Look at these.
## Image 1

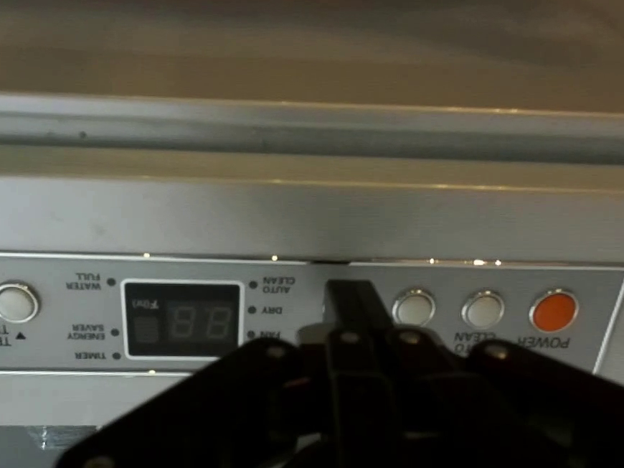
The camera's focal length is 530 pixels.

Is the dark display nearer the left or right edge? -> Left.
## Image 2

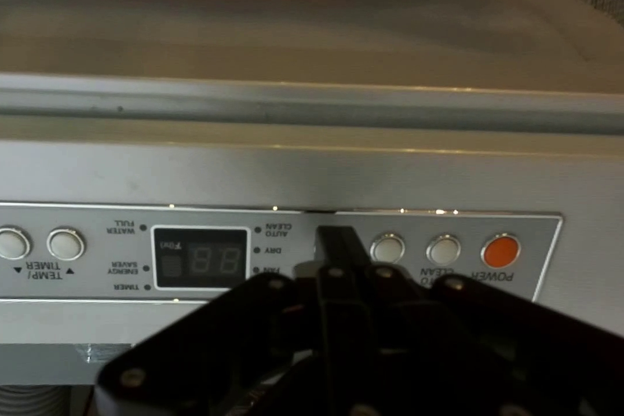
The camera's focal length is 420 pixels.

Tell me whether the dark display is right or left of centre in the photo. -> Left.
